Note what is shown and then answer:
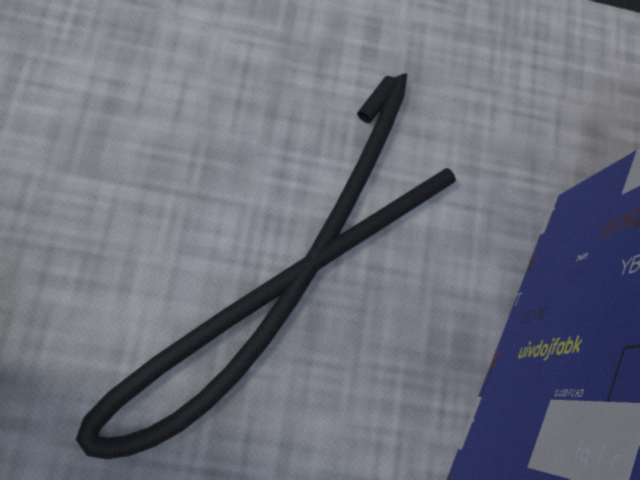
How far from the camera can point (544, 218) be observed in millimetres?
222

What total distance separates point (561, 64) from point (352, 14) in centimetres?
8.7

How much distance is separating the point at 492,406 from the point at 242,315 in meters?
0.084

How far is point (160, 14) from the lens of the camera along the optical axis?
218 mm

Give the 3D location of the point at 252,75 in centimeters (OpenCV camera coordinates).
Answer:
(-2.5, -6.1, 21.8)

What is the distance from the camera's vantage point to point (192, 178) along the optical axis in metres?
0.205

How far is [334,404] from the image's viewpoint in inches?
7.64

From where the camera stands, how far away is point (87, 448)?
174 mm

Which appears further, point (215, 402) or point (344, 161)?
point (344, 161)

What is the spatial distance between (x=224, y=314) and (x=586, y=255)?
11.2cm

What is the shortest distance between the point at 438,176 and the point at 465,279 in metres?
0.038

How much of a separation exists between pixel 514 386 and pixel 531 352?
12 millimetres

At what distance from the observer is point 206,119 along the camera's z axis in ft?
0.693

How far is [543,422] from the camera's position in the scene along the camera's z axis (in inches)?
6.03

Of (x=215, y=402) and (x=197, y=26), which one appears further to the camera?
(x=197, y=26)

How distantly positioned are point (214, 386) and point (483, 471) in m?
0.084

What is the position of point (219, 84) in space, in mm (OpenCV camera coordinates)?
(-37, -57, 215)

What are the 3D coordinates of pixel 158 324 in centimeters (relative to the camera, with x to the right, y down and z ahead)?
(-5.2, 2.7, 19.2)

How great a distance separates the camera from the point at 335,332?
0.655ft

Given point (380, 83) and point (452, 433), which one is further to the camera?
point (380, 83)

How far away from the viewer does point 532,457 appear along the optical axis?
0.493ft
